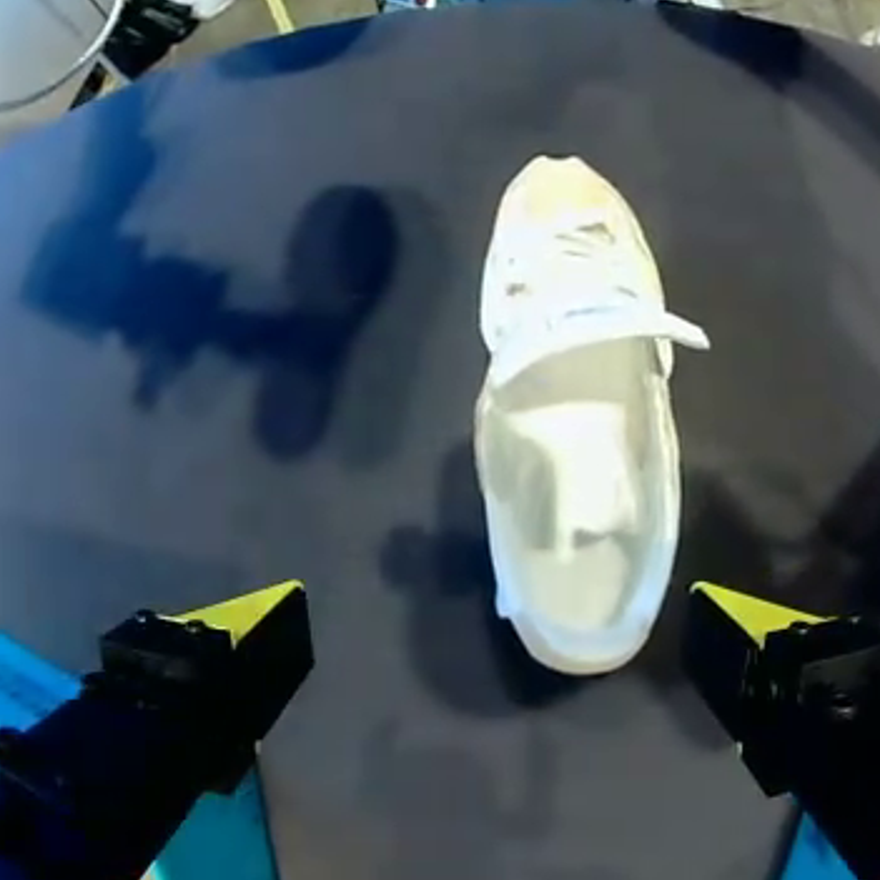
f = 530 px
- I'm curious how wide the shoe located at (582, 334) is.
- 3in
